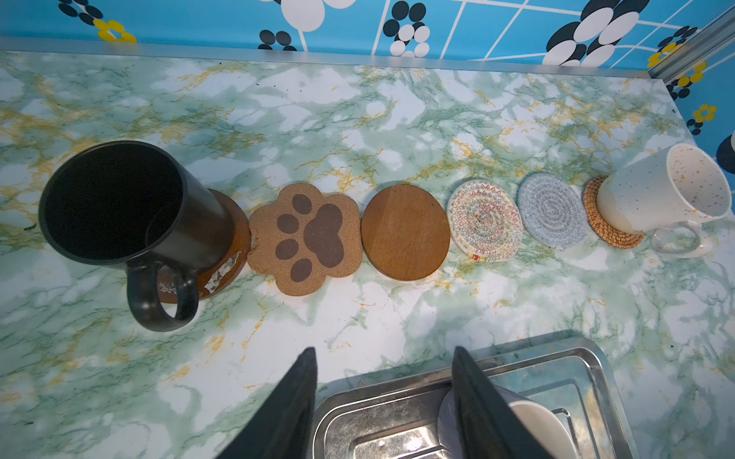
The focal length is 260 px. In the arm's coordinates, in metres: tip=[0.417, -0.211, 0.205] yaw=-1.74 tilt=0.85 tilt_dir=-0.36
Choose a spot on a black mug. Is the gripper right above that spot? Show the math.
Black mug: pixel (132, 207)
Going straight down, the gripper lands at: (340, 334)
Offset right in the image ≈ -0.188 m
Offset up in the image ≈ 0.099 m
Image right, in the arm's axes = (cos(yaw), sin(yaw)) = (cos(-1.74), sin(-1.74)) = (-0.168, -0.986)
Image up, in the arm's axes = (-sin(yaw), cos(yaw)) = (0.986, -0.168)
Move = offset right × image right + offset up × image up = -0.188 × (-0.168, -0.986) + 0.099 × (0.986, -0.168) = (0.129, 0.169) m
Goal = tip + move = (0.417, -0.211) + (0.129, 0.169) = (0.546, -0.042) m
Distance to move = √(0.129² + 0.169²) = 0.213 m
Lined up (within 0.02 m)? 0.213 ≥ 0.02, so no
